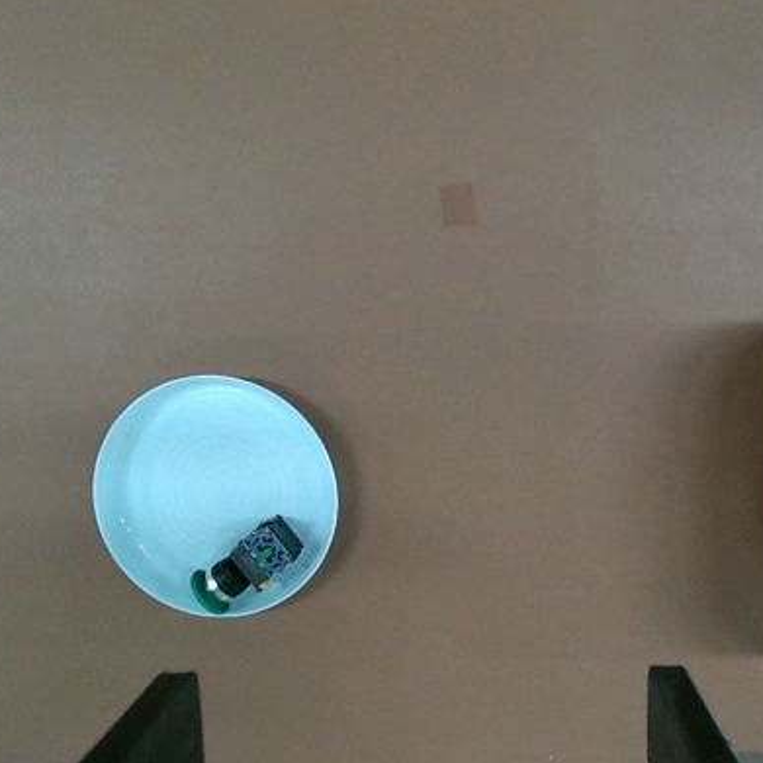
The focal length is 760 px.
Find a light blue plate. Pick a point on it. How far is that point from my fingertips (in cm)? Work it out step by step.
Where the fingertips would meet: pixel (430, 684), depth ≈ 16.4 cm
Light blue plate: pixel (208, 456), depth ≈ 57.6 cm
Forward = object depth - fingertip depth = 57.6 - 16.4 = 41.2 cm
Right of the fingertips ≈ -19.4 cm
Down from the fingertips ≈ -1.7 cm
Straight-line distance = sqrt(forward^2 + right^2 + down^2) = sqrt(41.2^2 + (-19.4)^2 + (-1.7)^2) = 45.6 cm
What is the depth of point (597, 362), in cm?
55.7
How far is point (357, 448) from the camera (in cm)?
57.3
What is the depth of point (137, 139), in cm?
55.2
